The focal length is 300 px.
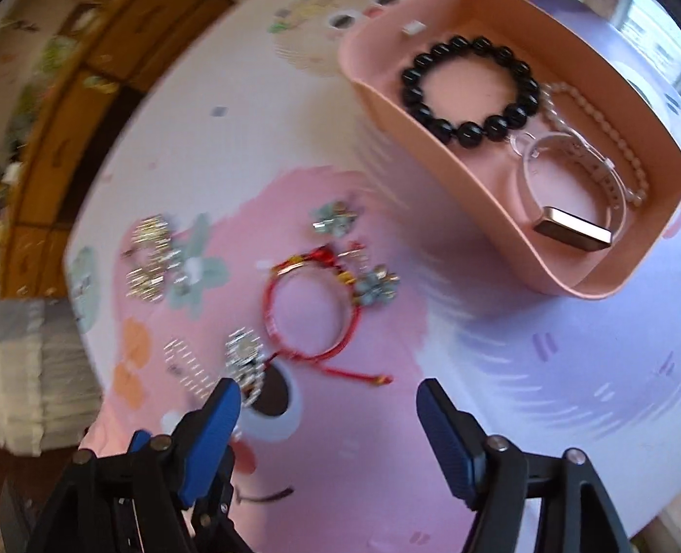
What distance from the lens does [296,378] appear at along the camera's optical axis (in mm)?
164

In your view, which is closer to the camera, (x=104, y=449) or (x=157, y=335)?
(x=157, y=335)

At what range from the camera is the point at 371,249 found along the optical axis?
15.3cm

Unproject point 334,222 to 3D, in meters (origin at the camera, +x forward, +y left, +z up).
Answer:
(0.160, 0.003, 0.030)

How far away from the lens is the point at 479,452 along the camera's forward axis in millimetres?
67

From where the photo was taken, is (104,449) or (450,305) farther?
(104,449)

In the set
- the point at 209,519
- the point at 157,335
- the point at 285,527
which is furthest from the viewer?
the point at 157,335

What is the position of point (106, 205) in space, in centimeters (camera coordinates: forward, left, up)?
(25.0, 25.8, 8.7)

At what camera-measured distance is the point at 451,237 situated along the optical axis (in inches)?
5.50

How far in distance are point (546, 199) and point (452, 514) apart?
0.185 m

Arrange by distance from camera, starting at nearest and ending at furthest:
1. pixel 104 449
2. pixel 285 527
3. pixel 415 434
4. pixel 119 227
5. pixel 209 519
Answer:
pixel 209 519
pixel 415 434
pixel 285 527
pixel 119 227
pixel 104 449

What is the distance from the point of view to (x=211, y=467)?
7.3 centimetres

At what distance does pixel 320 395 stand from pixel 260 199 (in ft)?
0.403

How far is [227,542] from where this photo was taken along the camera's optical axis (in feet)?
0.287

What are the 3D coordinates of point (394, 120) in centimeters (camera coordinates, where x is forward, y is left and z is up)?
(13.1, -2.7, 7.7)

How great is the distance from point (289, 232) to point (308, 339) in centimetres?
6.2

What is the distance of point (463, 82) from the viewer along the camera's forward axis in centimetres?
13.5

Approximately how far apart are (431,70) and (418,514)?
0.268 metres

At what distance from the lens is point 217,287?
18.5 centimetres

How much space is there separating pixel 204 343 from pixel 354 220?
131 millimetres

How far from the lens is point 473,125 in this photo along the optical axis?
125 mm

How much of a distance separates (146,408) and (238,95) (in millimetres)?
284

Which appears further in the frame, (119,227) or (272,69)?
(119,227)
